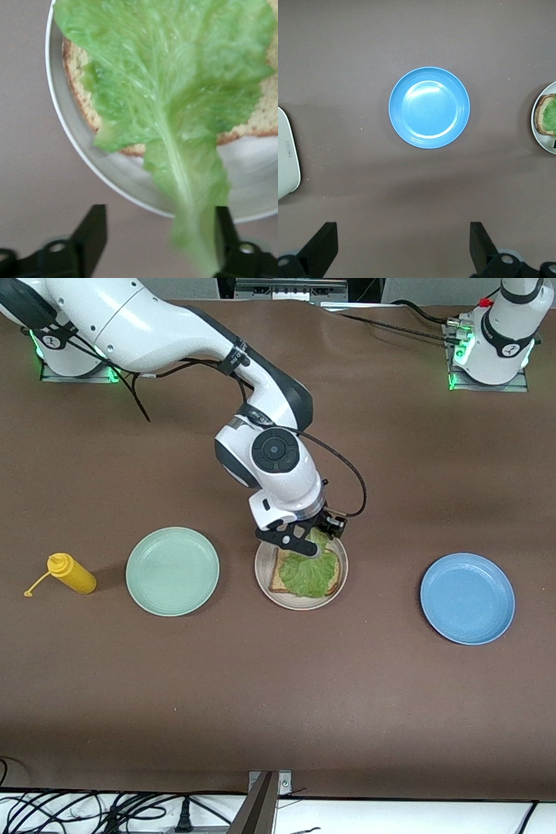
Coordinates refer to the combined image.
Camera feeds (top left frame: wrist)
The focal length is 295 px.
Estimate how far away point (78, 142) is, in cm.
20.5
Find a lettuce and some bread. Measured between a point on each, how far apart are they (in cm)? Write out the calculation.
Lettuce: pixel (164, 66), depth ≈ 15.1 cm
Bread: pixel (271, 81), depth ≈ 17.1 cm
Offset across the image ≈ 6.1 cm
Depth offset = 17.1 − 15.1 = 2.0 cm
Straight-line distance = √(offset across the image² + depth offset²) = √(6.1² + 2.0²) = 6.4 cm
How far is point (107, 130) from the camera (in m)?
0.186
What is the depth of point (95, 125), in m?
0.201
